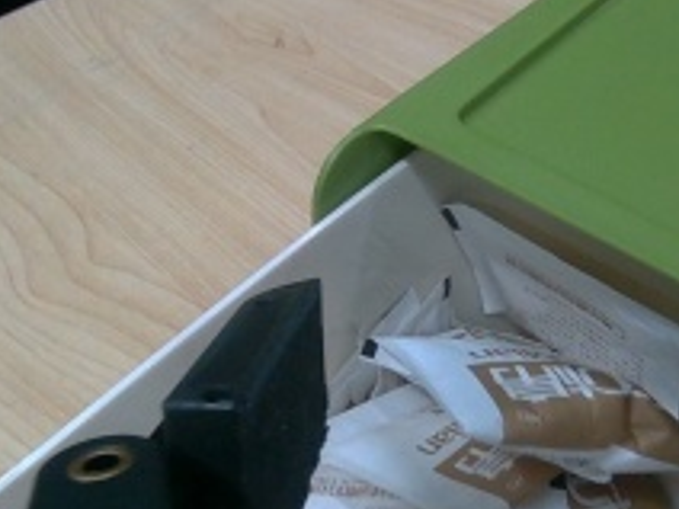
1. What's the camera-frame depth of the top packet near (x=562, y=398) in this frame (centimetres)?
Close to 11.6 cm.
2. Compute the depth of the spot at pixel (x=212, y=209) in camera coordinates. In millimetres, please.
About 314 mm from the camera.
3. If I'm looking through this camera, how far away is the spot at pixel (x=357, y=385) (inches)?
The camera is 6.5 in from the spot at pixel (x=357, y=385).
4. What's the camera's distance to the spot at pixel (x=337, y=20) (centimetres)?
The camera is 40.6 cm from the spot at pixel (x=337, y=20).
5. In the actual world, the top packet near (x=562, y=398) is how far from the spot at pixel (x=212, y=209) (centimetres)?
It comes to 22.2 cm.
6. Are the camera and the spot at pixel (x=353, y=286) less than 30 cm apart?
Yep
